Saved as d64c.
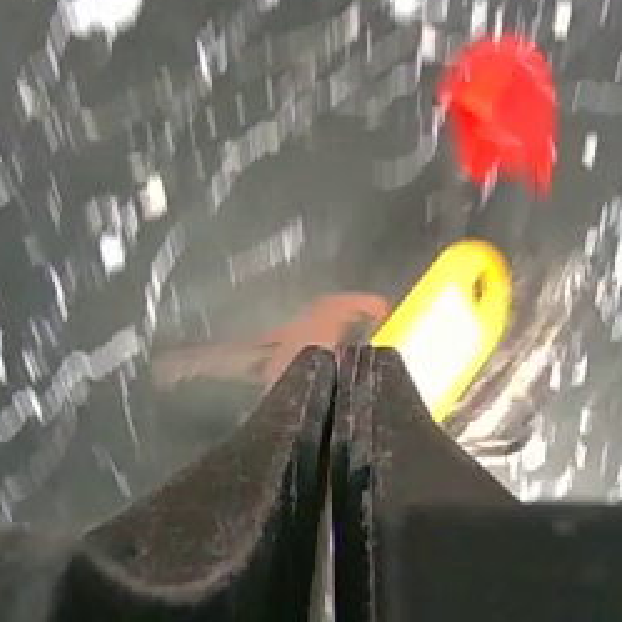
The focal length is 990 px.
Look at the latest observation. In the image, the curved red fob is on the right.
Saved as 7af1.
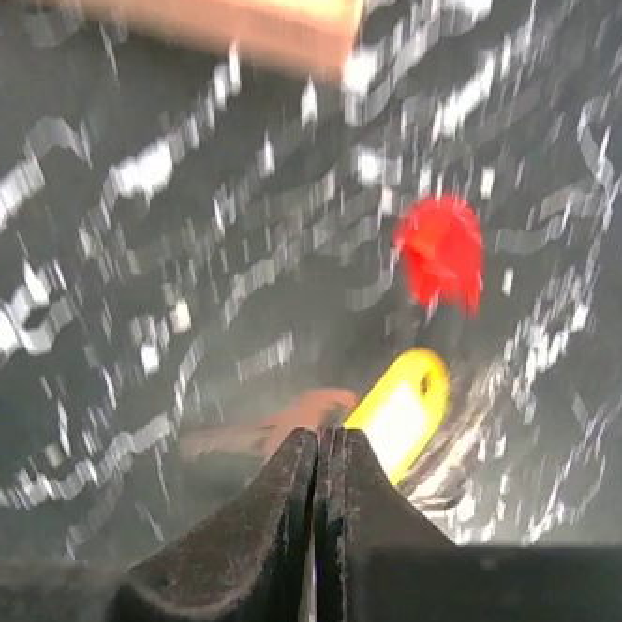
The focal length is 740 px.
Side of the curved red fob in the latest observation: right.
